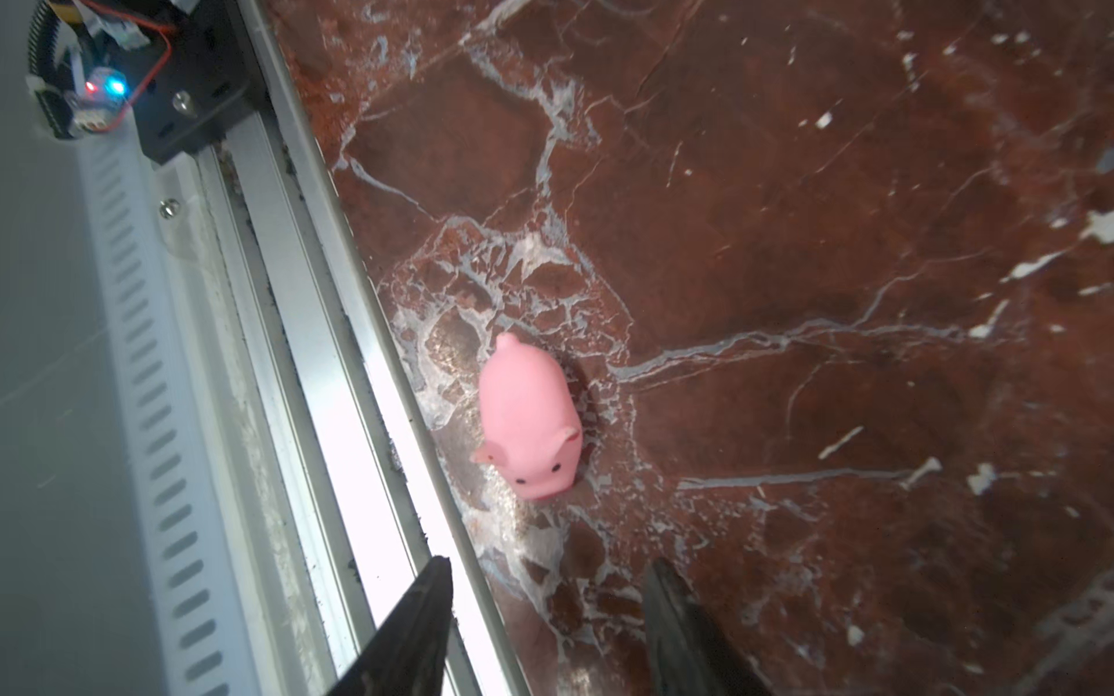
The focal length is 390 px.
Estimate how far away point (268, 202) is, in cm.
19.0
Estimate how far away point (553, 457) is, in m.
0.115
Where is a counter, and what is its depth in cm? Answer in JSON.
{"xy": [845, 181], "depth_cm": 13.5}
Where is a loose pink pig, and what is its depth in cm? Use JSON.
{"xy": [530, 415], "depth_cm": 11.8}
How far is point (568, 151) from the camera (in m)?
0.161
